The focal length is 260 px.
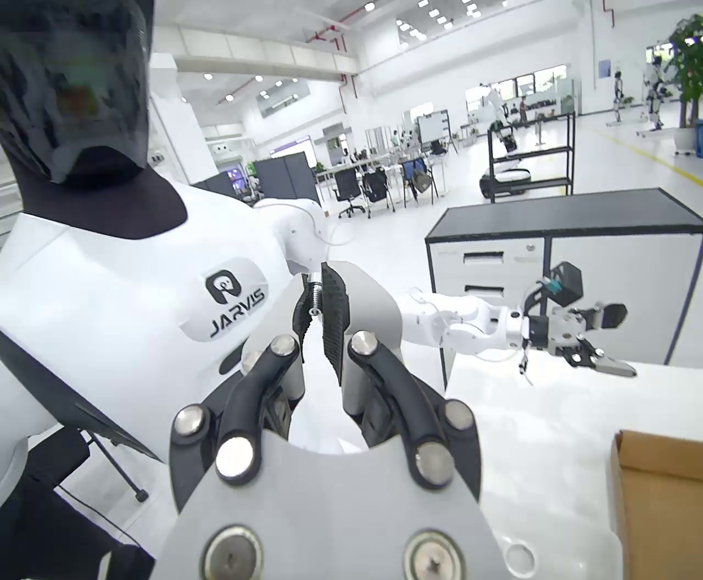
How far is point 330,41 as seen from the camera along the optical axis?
5.908 m

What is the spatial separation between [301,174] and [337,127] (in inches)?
144.57

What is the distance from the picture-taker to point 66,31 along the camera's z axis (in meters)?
0.174

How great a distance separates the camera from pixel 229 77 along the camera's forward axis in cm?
527.0

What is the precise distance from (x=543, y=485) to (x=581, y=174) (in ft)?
14.702

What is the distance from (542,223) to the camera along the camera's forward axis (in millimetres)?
758

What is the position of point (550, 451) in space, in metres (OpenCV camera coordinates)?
(0.390, 0.306, 0.445)

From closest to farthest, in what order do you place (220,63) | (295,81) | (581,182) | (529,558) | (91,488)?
(529,558) < (91,488) < (581,182) < (220,63) < (295,81)

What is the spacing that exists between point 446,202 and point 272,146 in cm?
439.0

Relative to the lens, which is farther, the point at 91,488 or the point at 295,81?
the point at 295,81

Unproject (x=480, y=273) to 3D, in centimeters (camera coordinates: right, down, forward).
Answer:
(48.6, -3.0, 87.6)

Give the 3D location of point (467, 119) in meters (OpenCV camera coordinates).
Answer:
(2.975, -3.677, 5.720)

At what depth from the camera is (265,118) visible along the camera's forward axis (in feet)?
19.794

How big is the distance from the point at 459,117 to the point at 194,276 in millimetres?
7330

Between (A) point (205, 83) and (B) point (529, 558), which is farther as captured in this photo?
(A) point (205, 83)

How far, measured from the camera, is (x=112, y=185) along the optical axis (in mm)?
268

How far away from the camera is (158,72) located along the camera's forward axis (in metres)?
3.415

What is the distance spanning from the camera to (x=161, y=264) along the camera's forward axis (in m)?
0.236

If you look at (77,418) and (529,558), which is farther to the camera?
(529,558)

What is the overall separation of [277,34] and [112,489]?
7334mm

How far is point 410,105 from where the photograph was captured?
610.9 centimetres

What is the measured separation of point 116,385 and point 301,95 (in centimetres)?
724.3

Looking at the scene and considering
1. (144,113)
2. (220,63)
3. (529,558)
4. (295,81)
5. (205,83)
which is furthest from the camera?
(295,81)
